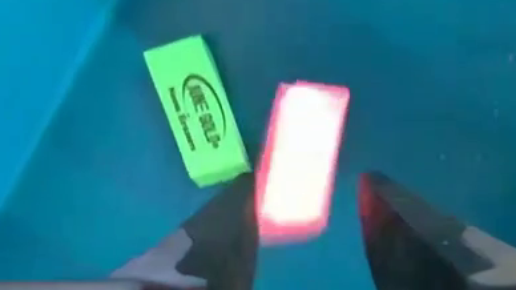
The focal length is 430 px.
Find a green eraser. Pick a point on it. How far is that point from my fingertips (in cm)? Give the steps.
Where the fingertips would meet: at (314, 189), depth ≈ 10.9 cm
Green eraser: at (194, 113), depth ≈ 13.9 cm
Ahead = object depth − fingertip depth = 13.9 − 10.9 = 3.0 cm
Right of the fingertips ≈ -3.5 cm
Down from the fingertips ≈ -1.9 cm
Distance = √(ahead² + right² + down²) = √(3.0² + (-3.5)² + (-1.9)²) = 5.0 cm
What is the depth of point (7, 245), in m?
0.167
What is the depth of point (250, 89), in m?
0.144
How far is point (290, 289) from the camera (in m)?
0.163
